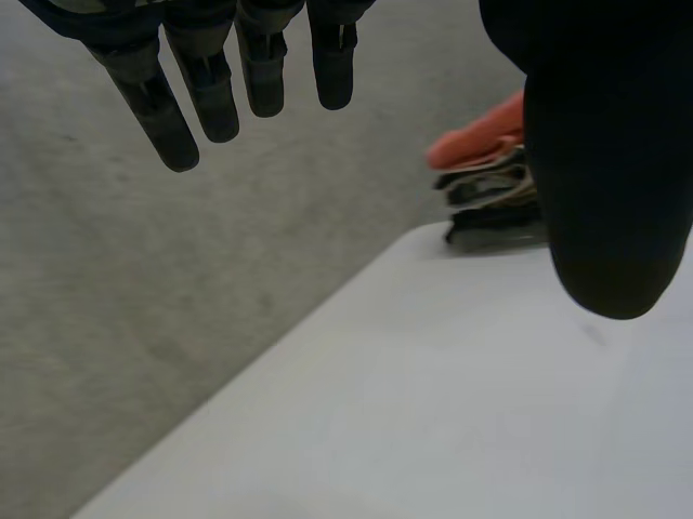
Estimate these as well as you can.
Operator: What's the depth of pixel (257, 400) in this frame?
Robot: 23.1 inches
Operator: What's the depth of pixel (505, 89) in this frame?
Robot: 56.3 inches
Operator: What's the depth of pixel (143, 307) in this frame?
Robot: 24.2 inches
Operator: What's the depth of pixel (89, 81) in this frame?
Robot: 23.2 inches
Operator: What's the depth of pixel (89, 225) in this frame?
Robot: 22.7 inches
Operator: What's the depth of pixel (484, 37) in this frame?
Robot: 53.8 inches
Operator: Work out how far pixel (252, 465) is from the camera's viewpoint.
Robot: 17.9 inches
